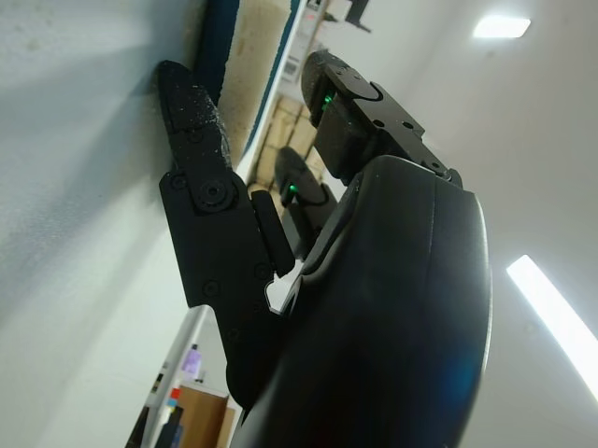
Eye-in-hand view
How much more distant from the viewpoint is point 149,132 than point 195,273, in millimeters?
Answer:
34
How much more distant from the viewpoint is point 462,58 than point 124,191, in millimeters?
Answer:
3195
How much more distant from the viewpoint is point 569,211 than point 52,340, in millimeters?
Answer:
2038
